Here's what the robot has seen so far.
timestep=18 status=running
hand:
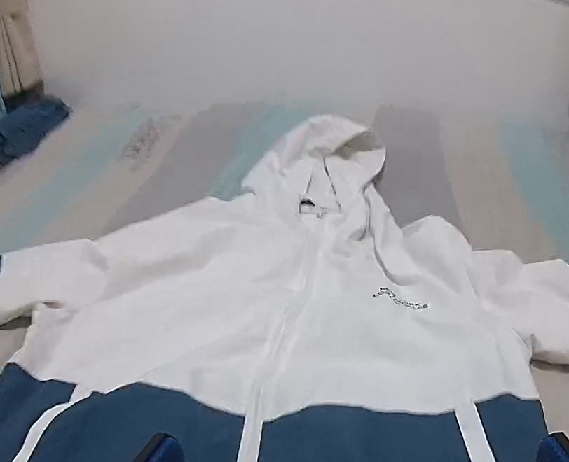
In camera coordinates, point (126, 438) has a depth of 12.3 inches.
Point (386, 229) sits 23.7 inches from the camera.
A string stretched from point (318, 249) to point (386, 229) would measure 3.9 inches.
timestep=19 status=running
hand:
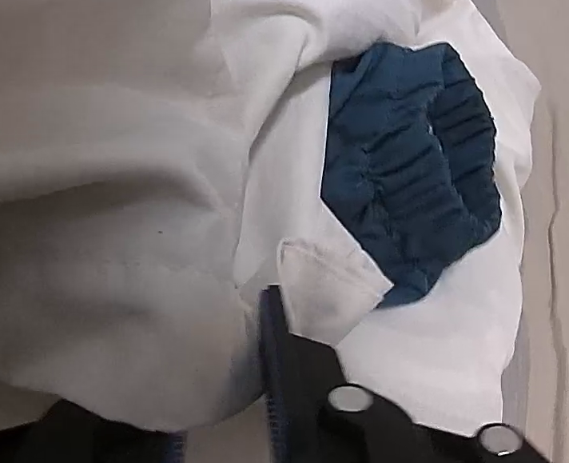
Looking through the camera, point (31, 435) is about 2.6 inches away.
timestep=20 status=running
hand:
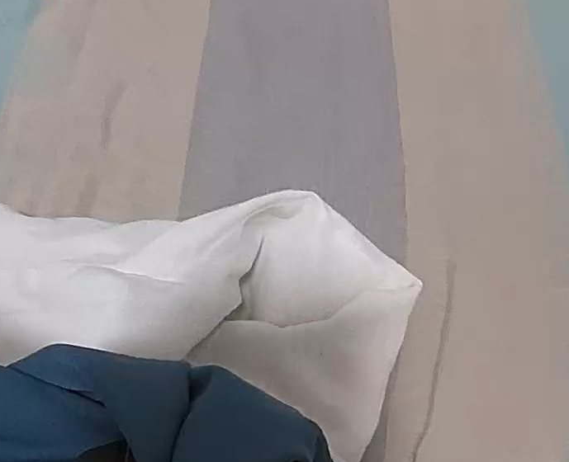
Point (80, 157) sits 12.3 inches from the camera.
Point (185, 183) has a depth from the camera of 12.4 inches.
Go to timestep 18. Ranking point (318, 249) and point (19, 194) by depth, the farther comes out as point (19, 194).
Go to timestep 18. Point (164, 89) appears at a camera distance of 46.7 inches.
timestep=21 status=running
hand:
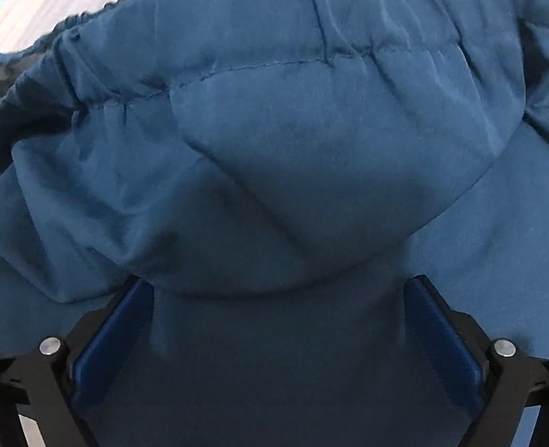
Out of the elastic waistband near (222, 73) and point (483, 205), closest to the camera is the elastic waistband near (222, 73).
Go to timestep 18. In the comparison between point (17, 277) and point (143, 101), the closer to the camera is point (17, 277).
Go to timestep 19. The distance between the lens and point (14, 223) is 2.8 inches.
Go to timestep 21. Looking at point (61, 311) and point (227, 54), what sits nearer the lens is point (227, 54).
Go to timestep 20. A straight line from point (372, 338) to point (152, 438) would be 7.4 inches long.
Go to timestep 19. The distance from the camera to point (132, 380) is 3.0 inches.
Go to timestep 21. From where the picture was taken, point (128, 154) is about 4.5 inches away.
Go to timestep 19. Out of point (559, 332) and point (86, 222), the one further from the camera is point (559, 332).
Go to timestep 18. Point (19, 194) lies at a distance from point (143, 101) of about 19.5 inches.
